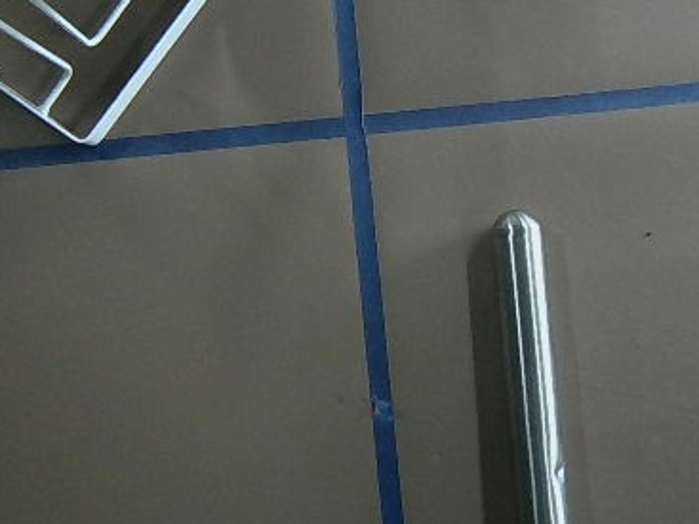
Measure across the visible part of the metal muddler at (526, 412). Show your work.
Physical size ≈ 2.2 cm
Opposite edges: (510, 414), (557, 410)
Size in pixels = √((557 − 510)² + (414 − 410)²) = 47 px
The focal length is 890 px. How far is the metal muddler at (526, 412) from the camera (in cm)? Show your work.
Distance = focal length × physical size / size in pixels = 890 × 2.2 / 47 = 41.7 cm
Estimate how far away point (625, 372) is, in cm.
42.1
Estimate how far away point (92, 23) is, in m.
0.419
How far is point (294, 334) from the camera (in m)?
0.413
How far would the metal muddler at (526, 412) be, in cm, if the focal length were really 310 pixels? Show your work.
Distance = focal length × physical size / size in pixels = 310 × 2.2 / 47 = 14.5 cm
